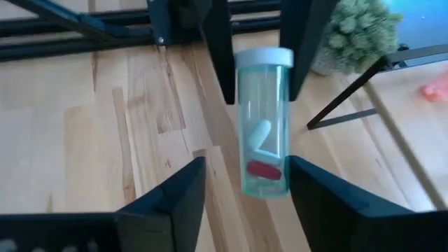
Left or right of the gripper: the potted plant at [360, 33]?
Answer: Right, I think.
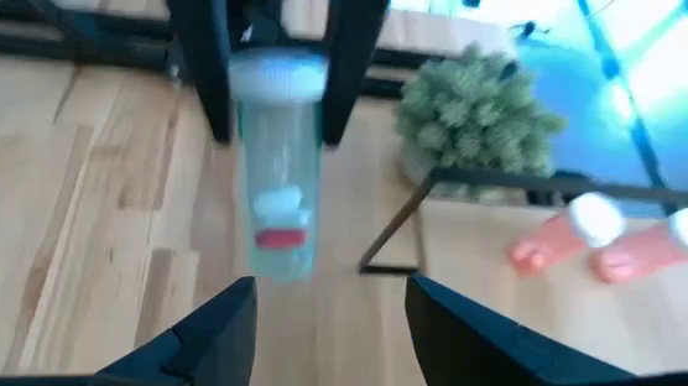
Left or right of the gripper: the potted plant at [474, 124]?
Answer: Right, I think.
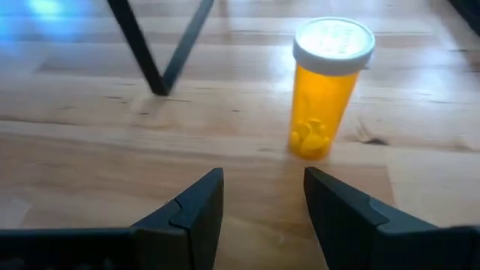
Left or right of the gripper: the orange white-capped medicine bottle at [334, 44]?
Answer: Right, I think.
